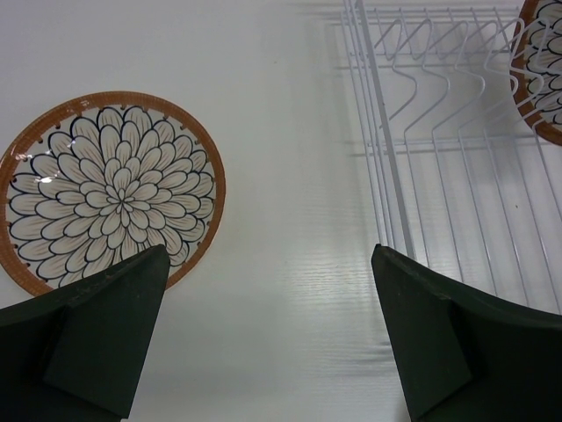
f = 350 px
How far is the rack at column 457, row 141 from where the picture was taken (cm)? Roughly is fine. Estimated at 39 cm.
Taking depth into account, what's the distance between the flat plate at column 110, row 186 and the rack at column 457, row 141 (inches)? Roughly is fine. It's about 15 in.
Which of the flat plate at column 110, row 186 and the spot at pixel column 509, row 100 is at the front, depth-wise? The flat plate at column 110, row 186, by the look of it.
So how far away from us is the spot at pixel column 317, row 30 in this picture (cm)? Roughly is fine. 41 cm or so.
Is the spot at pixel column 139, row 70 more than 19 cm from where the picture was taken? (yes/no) Yes.
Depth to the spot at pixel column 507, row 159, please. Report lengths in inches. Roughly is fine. It's 15 in away.
